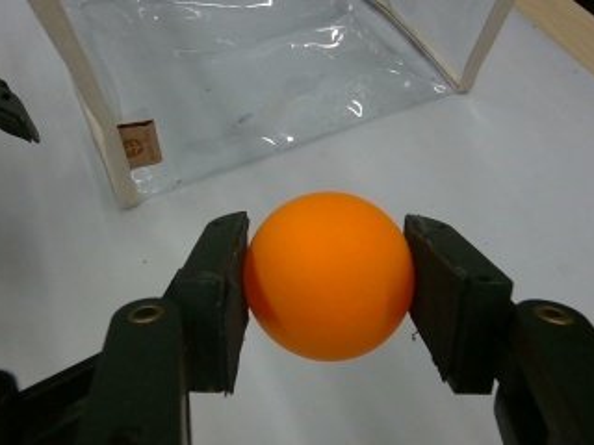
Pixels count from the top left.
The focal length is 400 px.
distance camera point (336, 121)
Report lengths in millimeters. 272
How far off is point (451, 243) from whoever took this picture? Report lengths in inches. 3.3
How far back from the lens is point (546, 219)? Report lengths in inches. 9.5
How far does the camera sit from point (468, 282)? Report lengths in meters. 0.070
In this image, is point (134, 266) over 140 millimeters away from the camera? yes
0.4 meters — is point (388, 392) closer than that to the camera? yes
